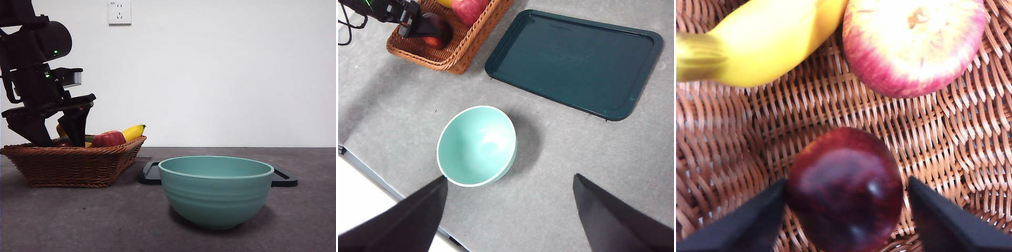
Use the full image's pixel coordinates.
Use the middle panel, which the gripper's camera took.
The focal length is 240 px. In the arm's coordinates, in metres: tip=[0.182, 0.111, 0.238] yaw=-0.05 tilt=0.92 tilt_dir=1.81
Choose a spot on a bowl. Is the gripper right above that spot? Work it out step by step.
Bowl: pixel (477, 144)
Spot straight below the gripper: (567, 226)
Error right in the picture ≈ -0.123 m
Error up in the picture ≈ 0.117 m
Picture right, in the arm's axes = (cos(yaw), sin(yaw)) = (cos(-0.05), sin(-0.05)) = (0.999, -0.050)
Picture up, in the arm's axes = (-sin(yaw), cos(yaw)) = (0.050, 0.999)
Move = error right * picture right + error up * picture up = -0.123 * (0.999, -0.050) + 0.117 * (0.050, 0.999) = (-0.117, 0.123) m
New position = tip + move = (0.182, 0.111) + (-0.117, 0.123) = (0.065, 0.234) m
Length of the move = sqrt((-0.117)^2 + 0.123^2) = 0.170 m
Lined up (within 0.02 m)? 0.170 >= 0.02, so no
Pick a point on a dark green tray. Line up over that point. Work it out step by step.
Dark green tray: pixel (577, 60)
Spot straight below the gripper: (567, 226)
Error right in the picture ≈ 0.044 m
Error up in the picture ≈ 0.255 m
Picture right, in the arm's axes = (cos(yaw), sin(yaw)) = (cos(-0.05), sin(-0.05)) = (0.999, -0.050)
Picture up, in the arm's axes = (-sin(yaw), cos(yaw)) = (0.050, 0.999)
Move = error right * picture right + error up * picture up = 0.044 * (0.999, -0.050) + 0.255 * (0.050, 0.999) = (0.057, 0.253) m
New position = tip + move = (0.182, 0.111) + (0.057, 0.253) = (0.239, 0.364) m
Length of the move = sqrt(0.057^2 + 0.253^2) = 0.259 m
Lined up before moving (within 0.02 m)? 0.259 >= 0.02, so no
